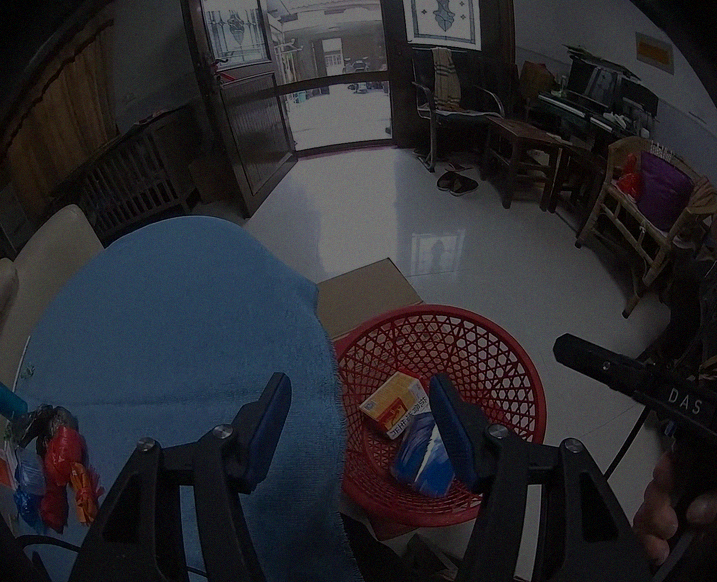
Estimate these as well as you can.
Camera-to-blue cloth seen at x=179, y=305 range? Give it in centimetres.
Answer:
About 30 centimetres
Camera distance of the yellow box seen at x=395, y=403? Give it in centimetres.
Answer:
About 31 centimetres
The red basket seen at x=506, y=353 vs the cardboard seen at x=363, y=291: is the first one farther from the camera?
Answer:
Nope
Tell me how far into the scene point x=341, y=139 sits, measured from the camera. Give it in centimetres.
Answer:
About 218 centimetres
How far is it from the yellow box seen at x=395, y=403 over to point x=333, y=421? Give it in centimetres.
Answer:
About 12 centimetres
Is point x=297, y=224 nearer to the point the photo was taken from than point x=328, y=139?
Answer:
Yep
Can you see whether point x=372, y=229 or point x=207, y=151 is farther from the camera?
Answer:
Point x=207, y=151
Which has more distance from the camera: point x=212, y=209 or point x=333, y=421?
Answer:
Point x=212, y=209
